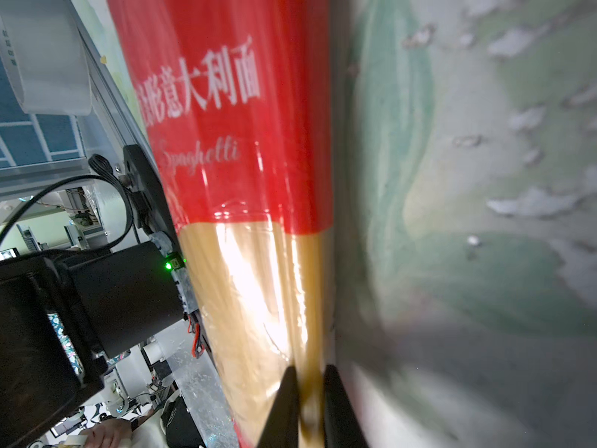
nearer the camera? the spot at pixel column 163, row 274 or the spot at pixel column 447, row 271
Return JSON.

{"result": "spot at pixel column 447, row 271"}

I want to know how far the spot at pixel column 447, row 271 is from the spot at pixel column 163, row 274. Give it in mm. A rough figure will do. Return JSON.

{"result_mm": 176}

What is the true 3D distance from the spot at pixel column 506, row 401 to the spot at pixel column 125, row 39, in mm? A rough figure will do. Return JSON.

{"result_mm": 142}

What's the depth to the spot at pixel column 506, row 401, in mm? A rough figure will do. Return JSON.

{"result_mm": 58}

